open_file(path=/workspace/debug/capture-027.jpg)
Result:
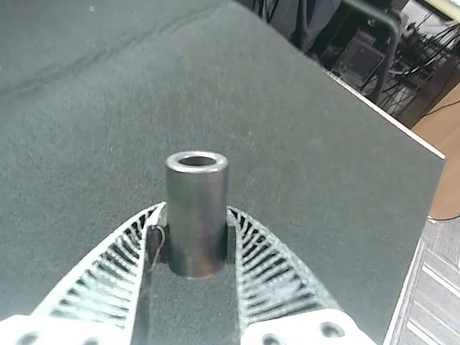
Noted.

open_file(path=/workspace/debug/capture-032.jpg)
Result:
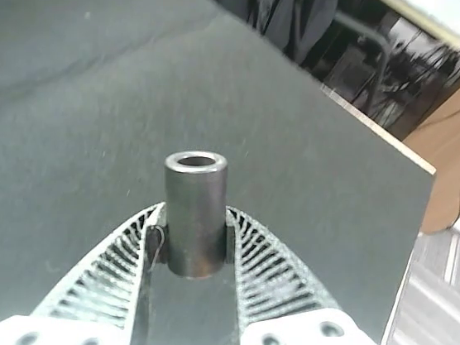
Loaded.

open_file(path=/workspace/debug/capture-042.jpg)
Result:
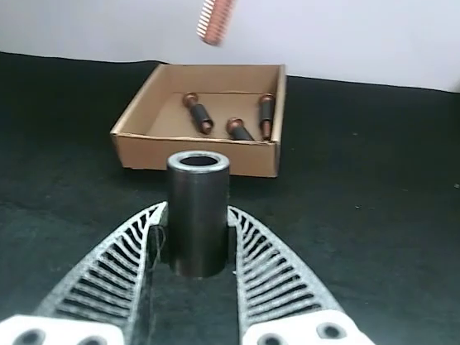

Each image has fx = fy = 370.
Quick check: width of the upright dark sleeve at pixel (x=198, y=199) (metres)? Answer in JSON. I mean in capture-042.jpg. {"value_m": 0.02}
